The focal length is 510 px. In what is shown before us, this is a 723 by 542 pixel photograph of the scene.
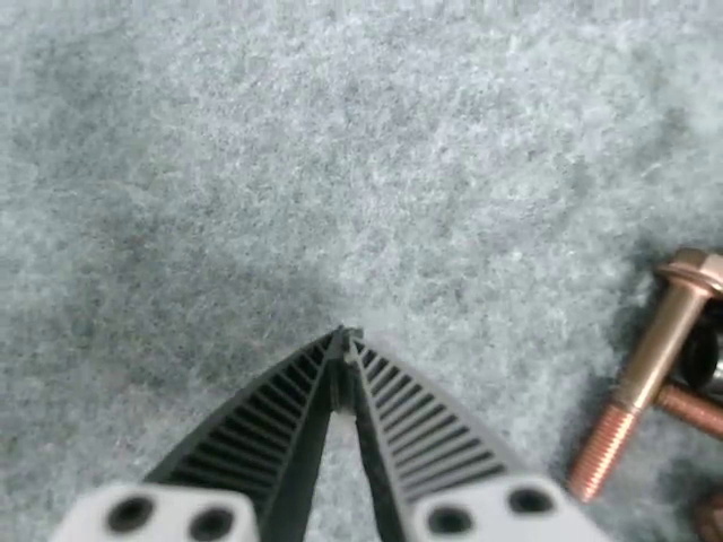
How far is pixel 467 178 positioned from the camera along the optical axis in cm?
15.8

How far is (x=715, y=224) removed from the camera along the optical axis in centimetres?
15.0

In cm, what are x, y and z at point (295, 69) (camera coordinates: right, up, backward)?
(-2.2, 6.7, -17.0)

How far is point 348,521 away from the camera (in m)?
0.14

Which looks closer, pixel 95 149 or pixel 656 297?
pixel 656 297

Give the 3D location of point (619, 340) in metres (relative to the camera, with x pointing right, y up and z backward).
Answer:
(0.074, -0.020, -0.147)

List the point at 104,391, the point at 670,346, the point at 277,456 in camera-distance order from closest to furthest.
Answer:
the point at 277,456 < the point at 670,346 < the point at 104,391

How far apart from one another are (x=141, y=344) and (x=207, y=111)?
79 millimetres

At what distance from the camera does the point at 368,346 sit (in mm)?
121

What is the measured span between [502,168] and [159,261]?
111 millimetres

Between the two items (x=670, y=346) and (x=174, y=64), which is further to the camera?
(x=174, y=64)

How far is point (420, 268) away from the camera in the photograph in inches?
6.07

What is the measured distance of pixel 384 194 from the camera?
0.522ft

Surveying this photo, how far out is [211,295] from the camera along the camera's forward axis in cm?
15.8

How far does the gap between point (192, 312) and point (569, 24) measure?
0.15m

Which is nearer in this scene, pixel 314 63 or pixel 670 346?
pixel 670 346

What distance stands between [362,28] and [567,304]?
0.11 m

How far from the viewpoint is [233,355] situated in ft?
0.51

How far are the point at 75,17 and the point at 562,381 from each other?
0.20 meters

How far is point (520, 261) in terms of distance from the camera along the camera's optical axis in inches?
5.99

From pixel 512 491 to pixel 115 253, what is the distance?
0.14 metres

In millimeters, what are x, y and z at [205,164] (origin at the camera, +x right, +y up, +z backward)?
(-51, 35, -166)

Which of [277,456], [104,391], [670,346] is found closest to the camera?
[277,456]
